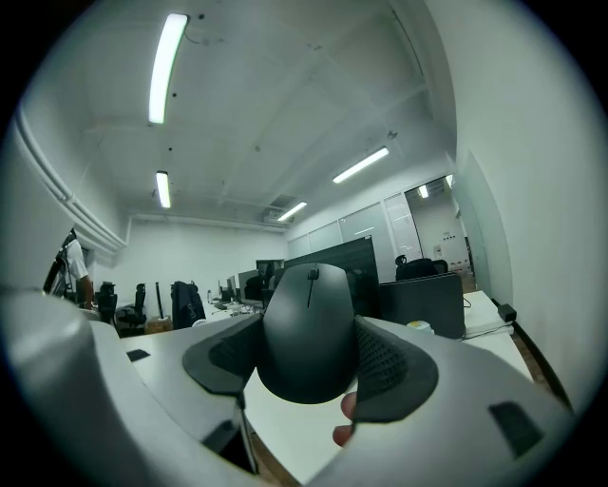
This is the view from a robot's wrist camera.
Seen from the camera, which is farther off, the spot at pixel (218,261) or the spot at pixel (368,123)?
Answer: The spot at pixel (218,261).
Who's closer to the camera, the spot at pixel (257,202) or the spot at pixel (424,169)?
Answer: The spot at pixel (424,169).
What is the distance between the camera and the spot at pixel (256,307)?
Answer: 147cm.
